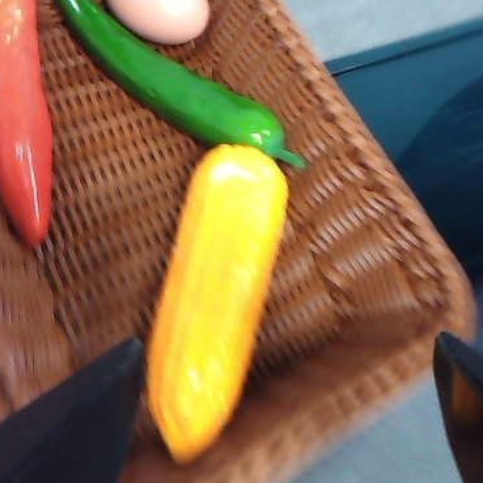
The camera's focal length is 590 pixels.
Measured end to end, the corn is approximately 13.8 cm.
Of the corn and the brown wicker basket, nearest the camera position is the corn.
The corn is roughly 4.5 cm across.
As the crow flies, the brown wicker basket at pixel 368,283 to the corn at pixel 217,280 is 8.4 cm.
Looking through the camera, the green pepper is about 31.3 cm away.
